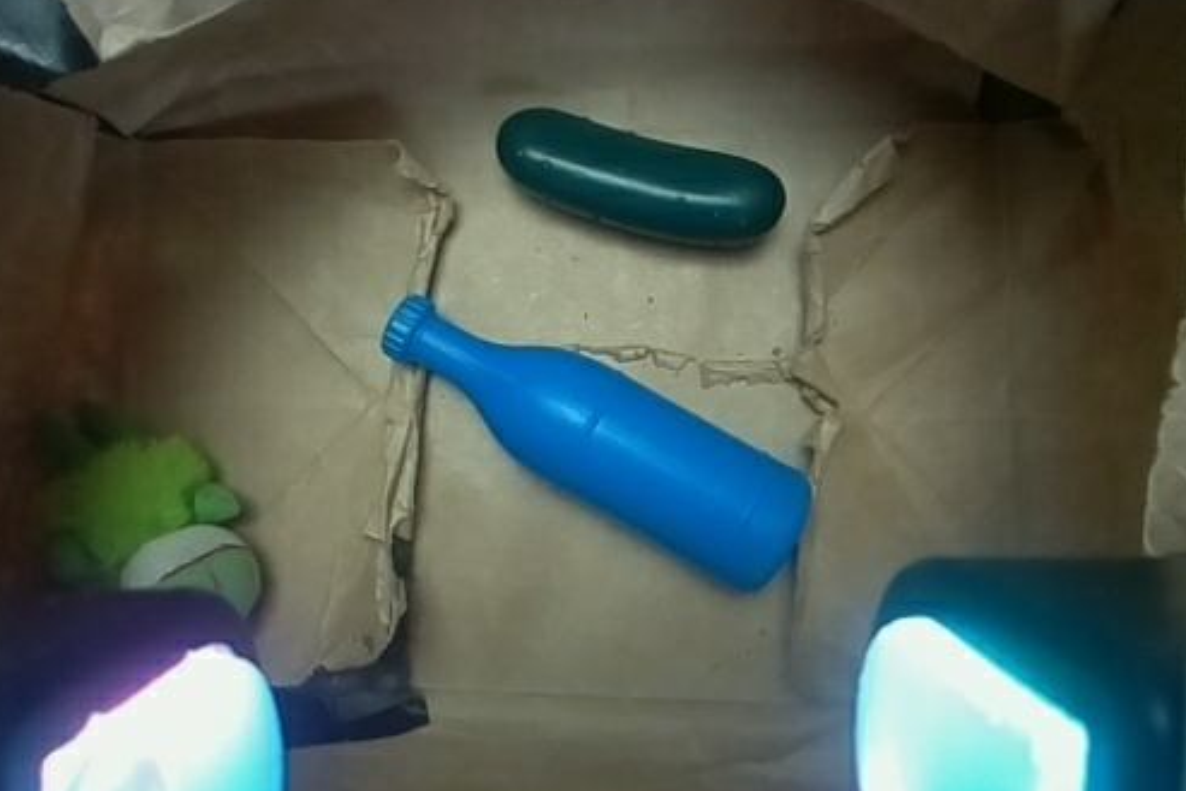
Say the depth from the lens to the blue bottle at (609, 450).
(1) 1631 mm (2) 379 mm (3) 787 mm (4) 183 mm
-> 4
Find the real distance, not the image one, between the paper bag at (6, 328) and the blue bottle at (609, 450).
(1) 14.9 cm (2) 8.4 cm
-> 1
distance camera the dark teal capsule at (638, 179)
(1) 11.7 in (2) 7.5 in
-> 2
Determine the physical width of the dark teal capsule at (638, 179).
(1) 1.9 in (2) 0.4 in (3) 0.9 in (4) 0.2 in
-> 3
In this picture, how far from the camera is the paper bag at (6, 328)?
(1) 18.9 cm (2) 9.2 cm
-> 1
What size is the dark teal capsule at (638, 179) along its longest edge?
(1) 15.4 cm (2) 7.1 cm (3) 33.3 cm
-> 2
